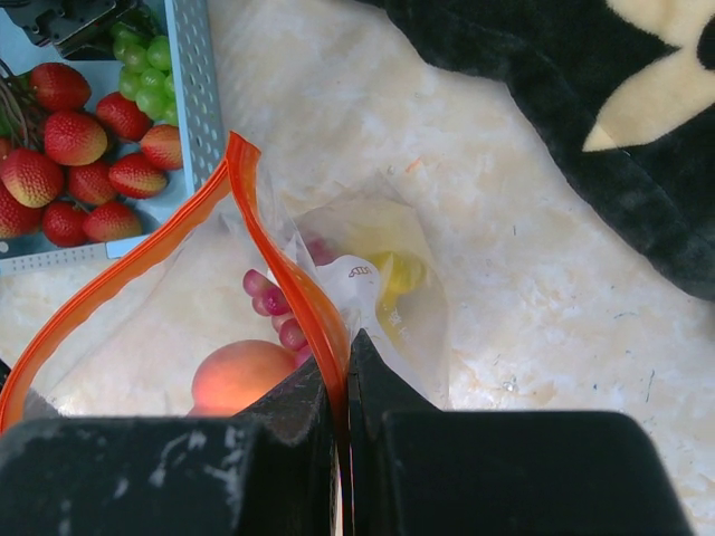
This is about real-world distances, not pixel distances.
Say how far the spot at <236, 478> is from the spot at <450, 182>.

Approximately 33 centimetres.

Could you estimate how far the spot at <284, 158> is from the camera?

It's roughly 35 centimetres from the lens.

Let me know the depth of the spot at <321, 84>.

Depth: 35 centimetres.

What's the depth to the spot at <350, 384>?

Close to 9 centimetres.

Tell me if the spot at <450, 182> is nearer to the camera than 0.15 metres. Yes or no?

no

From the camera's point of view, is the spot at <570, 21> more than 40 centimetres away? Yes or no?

no

